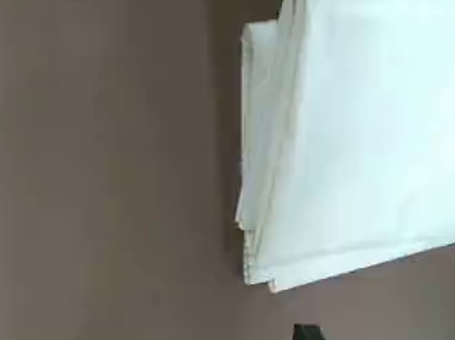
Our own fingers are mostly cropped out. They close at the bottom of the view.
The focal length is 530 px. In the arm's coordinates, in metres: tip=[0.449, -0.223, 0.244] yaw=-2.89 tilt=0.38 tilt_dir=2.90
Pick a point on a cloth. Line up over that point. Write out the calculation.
Cloth: pixel (408, 102)
Where the gripper would land: (49, 137)
Gap right in the image ≈ 0.299 m
Gap up in the image ≈ 0.007 m
Image right, in the arm's axes = (cos(yaw), sin(yaw)) = (cos(-2.89), sin(-2.89)) = (-0.969, -0.249)
Image up, in the arm's axes = (-sin(yaw), cos(yaw)) = (0.249, -0.969)
Move = gap right × image right + gap up × image up = 0.299 × (-0.969, -0.249) + 0.007 × (0.249, -0.969) = (-0.288, -0.081) m
Target = tip + move = (0.449, -0.223) + (-0.288, -0.081) = (0.161, -0.304) m
Length of the move = √((-0.288)² + (-0.081)²) = 0.299 m
Lined up to begin with (within 0.02 m)? 0.299 ≥ 0.02, so no
